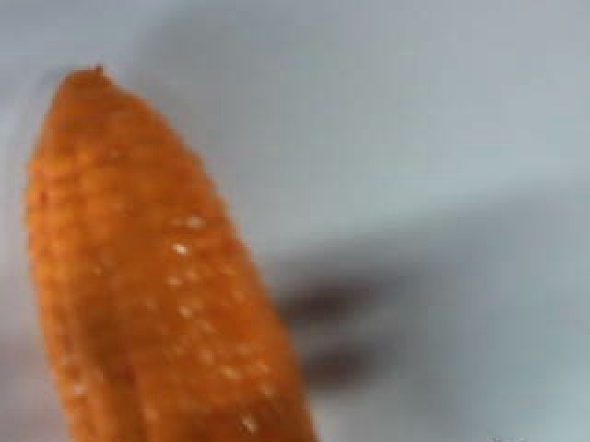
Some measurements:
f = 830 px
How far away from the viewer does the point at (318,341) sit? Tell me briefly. Looking through the camera, the point at (318,341) is about 186 millimetres away.
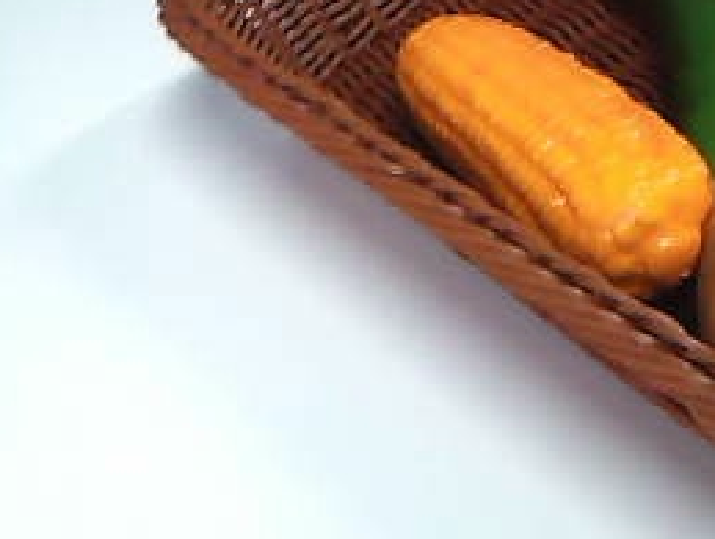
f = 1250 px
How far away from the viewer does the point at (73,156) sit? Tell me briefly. Looking through the camera, the point at (73,156) is about 473 millimetres away.
